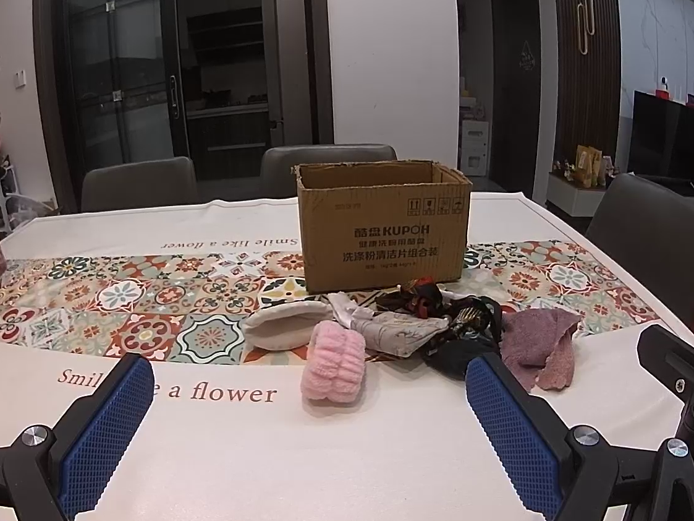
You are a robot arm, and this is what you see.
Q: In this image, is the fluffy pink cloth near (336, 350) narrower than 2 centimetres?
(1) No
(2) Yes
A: (1) No
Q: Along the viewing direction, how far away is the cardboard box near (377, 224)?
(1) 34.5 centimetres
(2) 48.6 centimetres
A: (2) 48.6 centimetres
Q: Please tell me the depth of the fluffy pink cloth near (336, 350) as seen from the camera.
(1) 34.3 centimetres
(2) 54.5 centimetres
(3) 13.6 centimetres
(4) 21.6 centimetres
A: (1) 34.3 centimetres
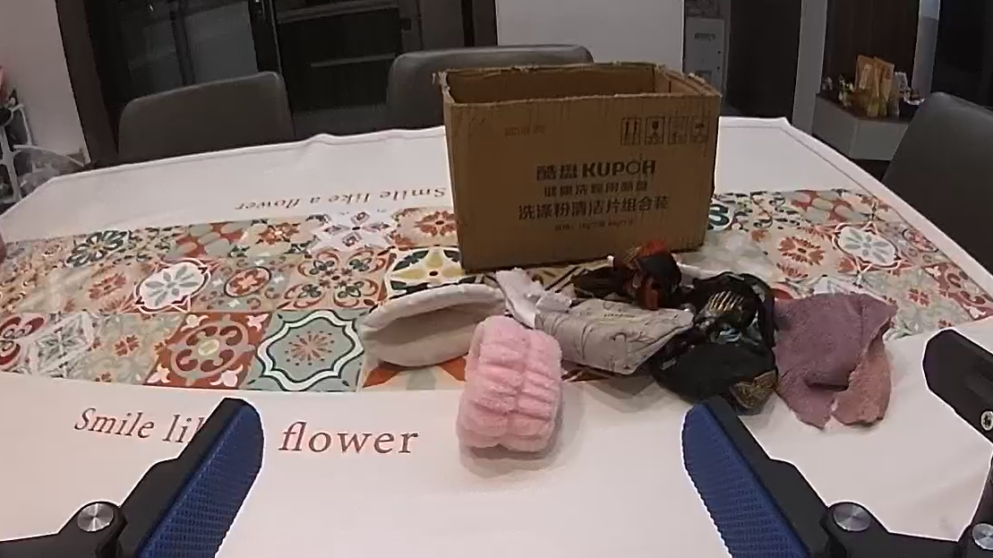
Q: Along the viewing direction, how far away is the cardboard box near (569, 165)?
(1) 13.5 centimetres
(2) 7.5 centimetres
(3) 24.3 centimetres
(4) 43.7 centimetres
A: (4) 43.7 centimetres
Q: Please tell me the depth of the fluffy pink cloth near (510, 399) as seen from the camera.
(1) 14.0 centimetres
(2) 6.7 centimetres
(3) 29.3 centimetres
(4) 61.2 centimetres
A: (3) 29.3 centimetres
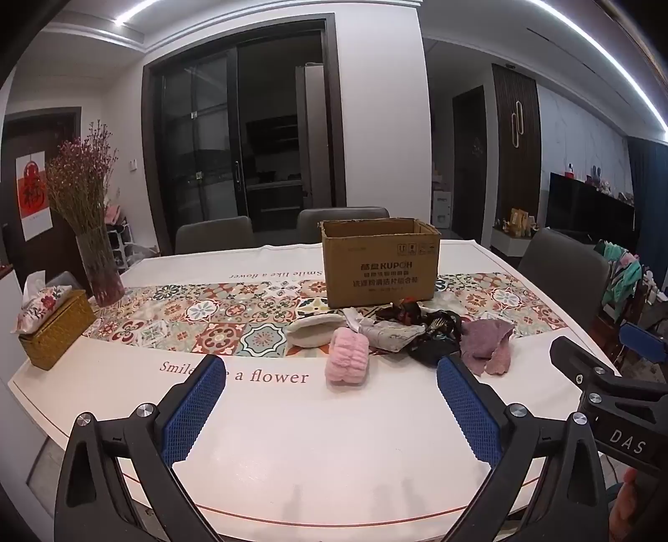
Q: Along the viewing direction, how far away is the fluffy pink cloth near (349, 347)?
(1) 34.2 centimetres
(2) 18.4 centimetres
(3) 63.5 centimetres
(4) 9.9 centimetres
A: (1) 34.2 centimetres
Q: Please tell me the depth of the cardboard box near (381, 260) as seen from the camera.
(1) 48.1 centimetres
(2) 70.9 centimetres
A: (1) 48.1 centimetres
